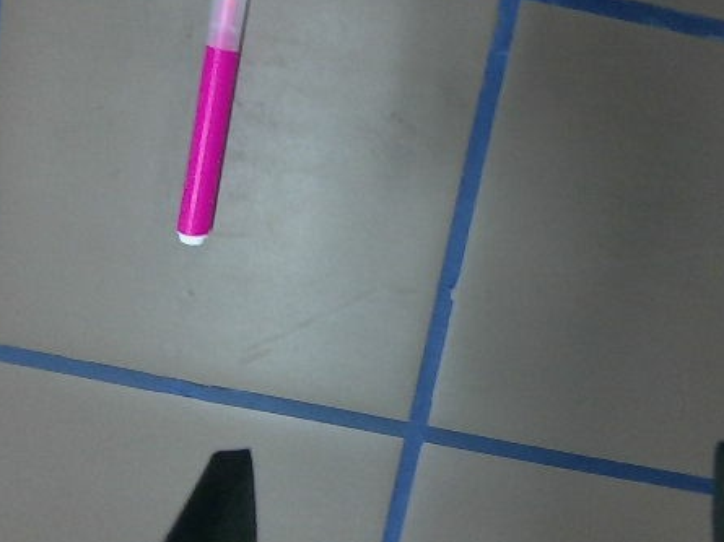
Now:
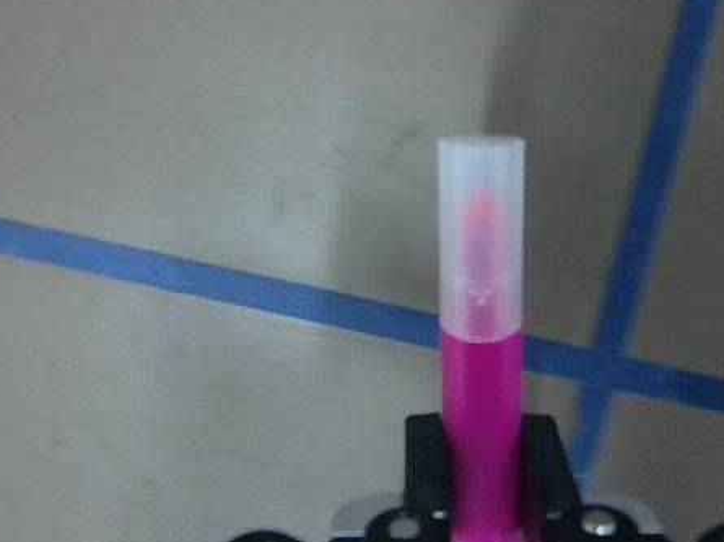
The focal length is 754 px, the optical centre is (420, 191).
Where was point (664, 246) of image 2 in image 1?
out of view
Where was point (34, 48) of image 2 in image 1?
out of view
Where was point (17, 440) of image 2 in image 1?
[163, 38]
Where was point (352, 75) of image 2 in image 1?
out of view
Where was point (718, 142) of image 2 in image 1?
out of view
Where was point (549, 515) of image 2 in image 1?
on the gripper
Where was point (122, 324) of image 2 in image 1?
out of view
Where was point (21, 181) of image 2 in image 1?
out of view
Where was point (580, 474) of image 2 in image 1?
[503, 54]
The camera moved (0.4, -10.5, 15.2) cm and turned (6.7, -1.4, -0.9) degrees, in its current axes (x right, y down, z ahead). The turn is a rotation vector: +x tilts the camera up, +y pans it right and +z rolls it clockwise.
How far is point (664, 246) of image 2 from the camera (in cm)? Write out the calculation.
In image 1: out of view, so can't triangulate
Estimated depth ≈ 21.0 cm
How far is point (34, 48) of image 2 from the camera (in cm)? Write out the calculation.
In image 1: out of view, so can't triangulate
Estimated depth ≈ 20.6 cm
